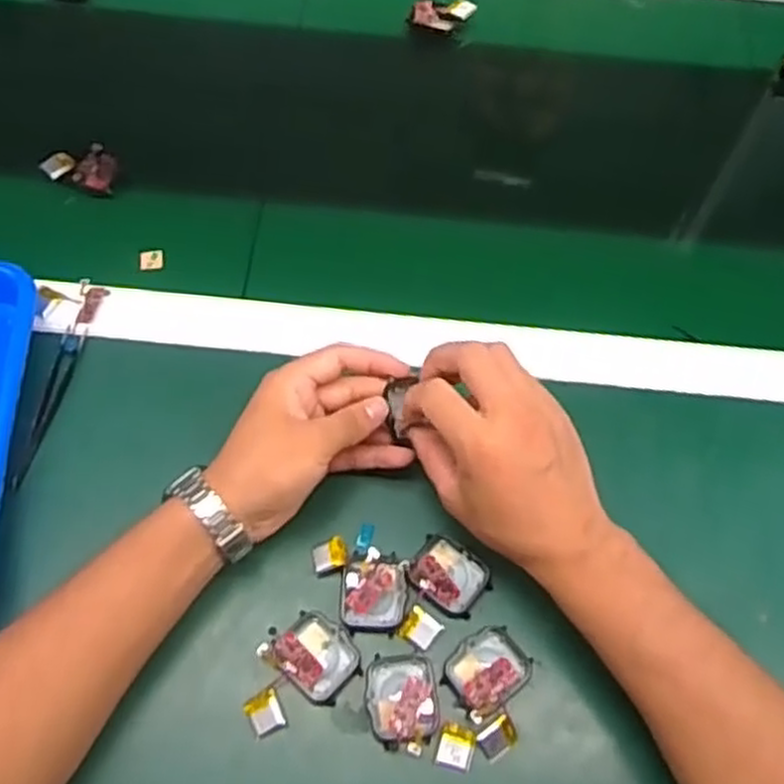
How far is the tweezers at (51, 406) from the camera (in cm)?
52.1
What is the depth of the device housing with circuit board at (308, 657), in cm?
44.9
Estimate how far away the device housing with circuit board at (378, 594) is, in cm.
46.8
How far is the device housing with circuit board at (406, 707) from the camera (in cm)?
44.0
